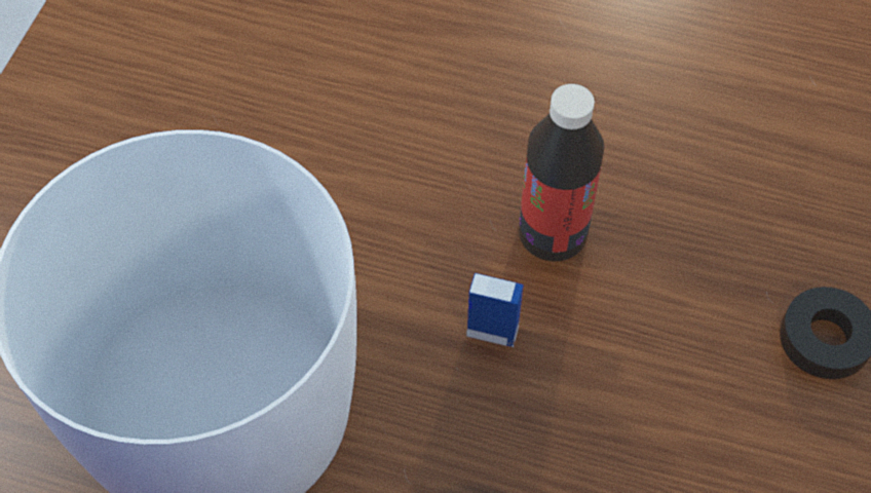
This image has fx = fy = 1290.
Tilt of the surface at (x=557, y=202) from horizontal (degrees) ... 90
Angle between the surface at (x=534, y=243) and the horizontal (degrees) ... 90
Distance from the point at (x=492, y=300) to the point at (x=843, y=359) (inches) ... 10.7
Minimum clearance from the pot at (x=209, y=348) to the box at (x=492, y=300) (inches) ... 3.5
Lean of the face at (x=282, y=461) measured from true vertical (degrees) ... 4
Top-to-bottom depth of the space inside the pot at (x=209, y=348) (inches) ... 7.4
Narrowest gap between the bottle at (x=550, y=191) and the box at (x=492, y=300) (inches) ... 2.6
